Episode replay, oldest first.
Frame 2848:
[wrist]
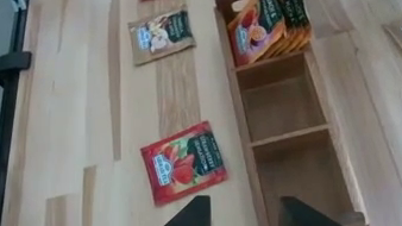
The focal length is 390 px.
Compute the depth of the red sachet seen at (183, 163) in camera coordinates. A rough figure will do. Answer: The red sachet seen at (183, 163) lies at roughly 37 centimeters from the camera.
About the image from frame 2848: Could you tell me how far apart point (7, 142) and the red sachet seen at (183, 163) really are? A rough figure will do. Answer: The 3D distance between point (7, 142) and the red sachet seen at (183, 163) comes to 23 centimeters.
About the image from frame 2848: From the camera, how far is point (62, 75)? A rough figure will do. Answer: The distance between the lens and point (62, 75) is 48 centimeters.
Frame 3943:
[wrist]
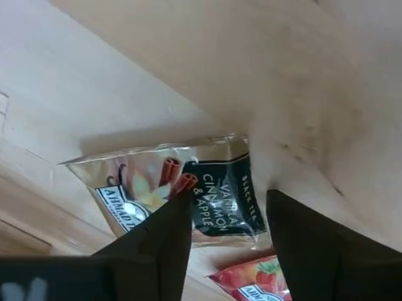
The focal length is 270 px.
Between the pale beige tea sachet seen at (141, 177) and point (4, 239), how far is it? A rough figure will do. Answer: The 3D distance between point (4, 239) and the pale beige tea sachet seen at (141, 177) comes to 13 centimeters.
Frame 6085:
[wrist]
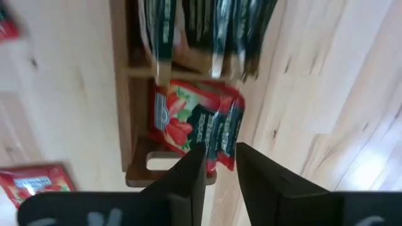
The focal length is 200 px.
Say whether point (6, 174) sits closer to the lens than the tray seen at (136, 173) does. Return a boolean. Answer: False
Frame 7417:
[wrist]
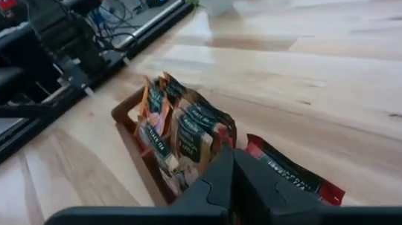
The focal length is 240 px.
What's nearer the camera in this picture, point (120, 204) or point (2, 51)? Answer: Checking point (120, 204) against point (2, 51), the one with less depth is point (120, 204).
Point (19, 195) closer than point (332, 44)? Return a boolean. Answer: False
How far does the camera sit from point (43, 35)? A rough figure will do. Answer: The estimated depth of point (43, 35) from the camera is 46 centimeters.
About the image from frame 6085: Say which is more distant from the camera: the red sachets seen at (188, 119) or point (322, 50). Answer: When the red sachets seen at (188, 119) and point (322, 50) are compared by camera distance, the farther is point (322, 50).
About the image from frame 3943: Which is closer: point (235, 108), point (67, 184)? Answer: Weighing point (235, 108) against point (67, 184) for camera distance, the nearer is point (235, 108).
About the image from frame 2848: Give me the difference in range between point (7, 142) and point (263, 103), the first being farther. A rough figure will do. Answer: The range offset of point (7, 142) beyond point (263, 103) is 8 centimeters.
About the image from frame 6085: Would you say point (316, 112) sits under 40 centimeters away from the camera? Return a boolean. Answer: True
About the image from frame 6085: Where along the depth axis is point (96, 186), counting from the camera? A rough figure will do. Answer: By my estimate, point (96, 186) is 23 centimeters from the camera.
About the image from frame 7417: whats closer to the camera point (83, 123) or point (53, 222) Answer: When point (83, 123) and point (53, 222) are compared by distance to the camera, the closer is point (53, 222).
